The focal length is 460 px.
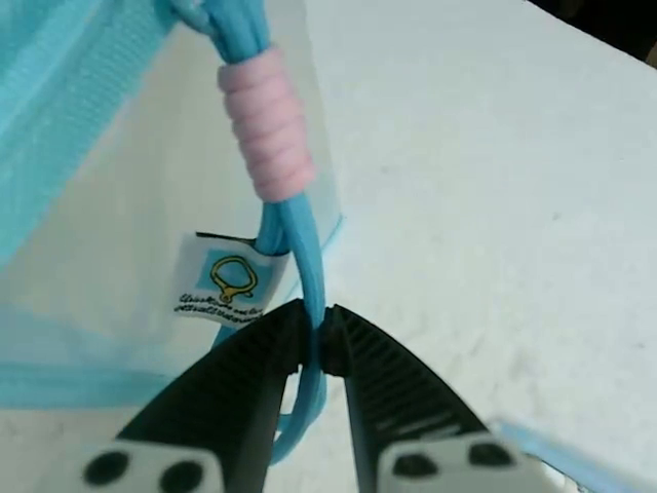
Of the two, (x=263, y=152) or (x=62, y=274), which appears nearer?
(x=263, y=152)

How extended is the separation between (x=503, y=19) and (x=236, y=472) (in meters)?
0.361

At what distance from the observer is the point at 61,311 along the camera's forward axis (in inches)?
10.19

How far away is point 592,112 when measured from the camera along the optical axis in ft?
1.053

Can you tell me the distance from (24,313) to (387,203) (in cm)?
21.6

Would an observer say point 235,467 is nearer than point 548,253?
Yes

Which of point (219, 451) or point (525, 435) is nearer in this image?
point (219, 451)

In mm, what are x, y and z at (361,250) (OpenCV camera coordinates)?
(14, 2, 286)

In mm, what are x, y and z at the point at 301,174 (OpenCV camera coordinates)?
(-9, -18, 112)

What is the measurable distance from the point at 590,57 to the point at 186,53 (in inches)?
11.26

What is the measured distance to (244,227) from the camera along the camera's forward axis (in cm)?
32.9

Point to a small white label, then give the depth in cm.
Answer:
(221,282), 14.5 cm

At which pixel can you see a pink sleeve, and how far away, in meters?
(271,133), 0.105 meters

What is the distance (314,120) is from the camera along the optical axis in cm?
31.0

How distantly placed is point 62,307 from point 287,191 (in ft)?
0.693

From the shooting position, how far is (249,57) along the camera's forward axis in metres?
0.100

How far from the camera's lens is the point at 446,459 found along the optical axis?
0.076m

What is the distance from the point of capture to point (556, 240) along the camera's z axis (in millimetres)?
292

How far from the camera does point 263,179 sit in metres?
0.110
